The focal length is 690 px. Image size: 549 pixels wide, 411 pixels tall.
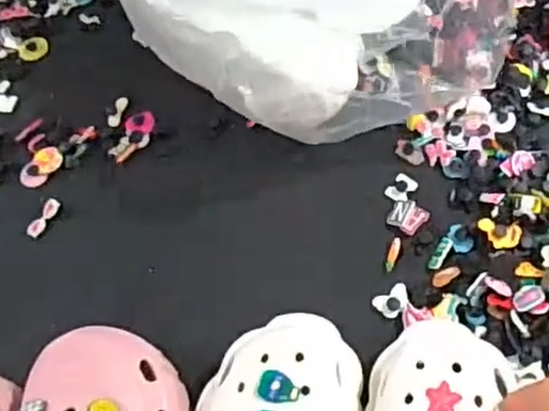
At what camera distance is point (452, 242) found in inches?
23.33

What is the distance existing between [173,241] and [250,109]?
16.8 cm

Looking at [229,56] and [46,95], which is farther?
[46,95]

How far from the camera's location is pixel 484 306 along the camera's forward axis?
55.7 centimetres

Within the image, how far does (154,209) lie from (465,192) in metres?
0.291

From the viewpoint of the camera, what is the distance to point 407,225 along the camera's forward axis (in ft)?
1.985

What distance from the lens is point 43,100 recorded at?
751 millimetres

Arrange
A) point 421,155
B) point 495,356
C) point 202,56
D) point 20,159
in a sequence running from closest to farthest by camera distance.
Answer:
point 495,356 < point 202,56 < point 421,155 < point 20,159

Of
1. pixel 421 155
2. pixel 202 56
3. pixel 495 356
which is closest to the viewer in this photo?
pixel 495 356

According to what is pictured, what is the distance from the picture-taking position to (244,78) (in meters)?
0.554

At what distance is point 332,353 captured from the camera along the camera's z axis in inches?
20.81

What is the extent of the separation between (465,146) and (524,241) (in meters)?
0.105

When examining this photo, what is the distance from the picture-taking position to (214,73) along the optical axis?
567mm

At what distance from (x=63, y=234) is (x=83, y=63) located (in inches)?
7.45

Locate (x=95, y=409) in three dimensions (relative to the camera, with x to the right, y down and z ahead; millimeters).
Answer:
(-117, 137, 519)

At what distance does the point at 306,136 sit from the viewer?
24.19 inches

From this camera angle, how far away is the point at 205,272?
2.138 ft

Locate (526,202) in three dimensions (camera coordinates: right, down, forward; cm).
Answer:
(22.3, -0.2, 58.5)

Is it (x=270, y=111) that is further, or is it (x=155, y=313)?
(x=155, y=313)

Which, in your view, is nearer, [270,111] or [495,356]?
[495,356]

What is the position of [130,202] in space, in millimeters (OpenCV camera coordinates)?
(-130, -6, 689)

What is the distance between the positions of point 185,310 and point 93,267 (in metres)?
0.098

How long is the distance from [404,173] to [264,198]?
134 millimetres
